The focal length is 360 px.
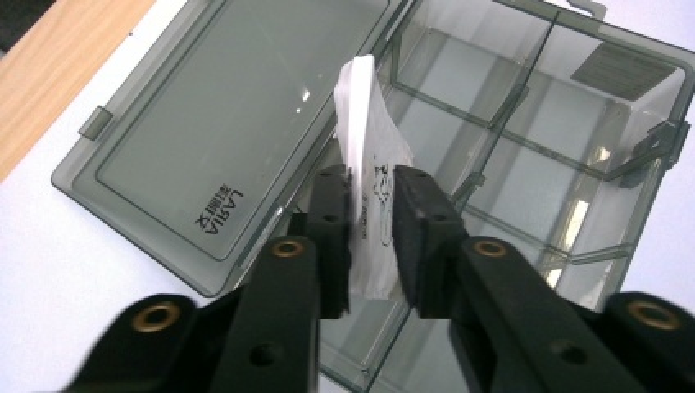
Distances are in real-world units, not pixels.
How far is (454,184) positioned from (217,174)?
12.7 cm

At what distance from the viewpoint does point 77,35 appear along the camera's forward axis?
25.7cm

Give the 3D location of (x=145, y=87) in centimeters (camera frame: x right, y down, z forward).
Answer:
(-12.2, -6.6, 21.3)

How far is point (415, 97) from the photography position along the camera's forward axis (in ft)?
0.664

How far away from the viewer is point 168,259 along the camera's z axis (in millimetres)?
179

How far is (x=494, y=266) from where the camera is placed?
0.224ft

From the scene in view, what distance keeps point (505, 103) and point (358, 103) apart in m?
0.122

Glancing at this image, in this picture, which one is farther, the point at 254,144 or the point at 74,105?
the point at 74,105

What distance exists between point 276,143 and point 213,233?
5.8cm

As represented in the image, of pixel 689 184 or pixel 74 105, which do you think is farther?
pixel 74 105

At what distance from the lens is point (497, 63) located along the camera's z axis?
8.10 inches

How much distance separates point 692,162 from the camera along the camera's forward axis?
182 millimetres

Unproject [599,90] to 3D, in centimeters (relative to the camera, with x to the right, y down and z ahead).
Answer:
(13.8, -5.8, 19.3)

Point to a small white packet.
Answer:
(369, 176)

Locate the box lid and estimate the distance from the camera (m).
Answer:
(233, 121), 0.203 m

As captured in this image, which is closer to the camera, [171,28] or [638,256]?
[638,256]

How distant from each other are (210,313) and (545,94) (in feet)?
0.674

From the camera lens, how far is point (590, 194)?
0.181m

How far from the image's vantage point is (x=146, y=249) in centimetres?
18.6
